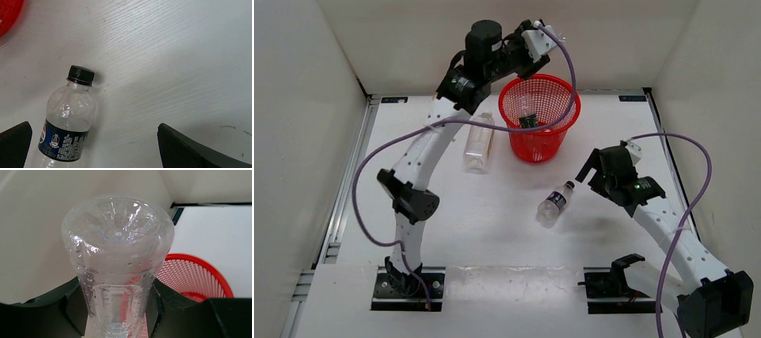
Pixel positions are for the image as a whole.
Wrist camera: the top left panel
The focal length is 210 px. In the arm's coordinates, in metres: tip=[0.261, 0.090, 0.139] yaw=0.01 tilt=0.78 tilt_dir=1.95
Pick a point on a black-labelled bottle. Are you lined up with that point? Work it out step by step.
Black-labelled bottle: at (65, 138)
Where the gripper would land if lowered straight down: (133, 100)
Offset right in the picture ≈ -0.066 m
Offset up in the picture ≈ -0.041 m
Picture right, in the arm's axes = (cos(yaw), sin(yaw)) = (cos(0.01), sin(0.01)) = (1.000, 0.010)
Picture up, in the arm's axes = (-sin(yaw), cos(yaw)) = (-0.010, 1.000)
Move = offset right × picture right + offset up × picture up = -0.066 × (1.000, 0.010) + (-0.041) × (-0.010, 1.000) = (-0.066, -0.042) m
Target = tip + move = (0.261, 0.090) + (-0.066, -0.042) = (0.195, 0.048) m
Distance to move = √((-0.066)² + (-0.042)²) = 0.078 m
Lined up (within 0.02 m)? 0.078 ≥ 0.02, so no
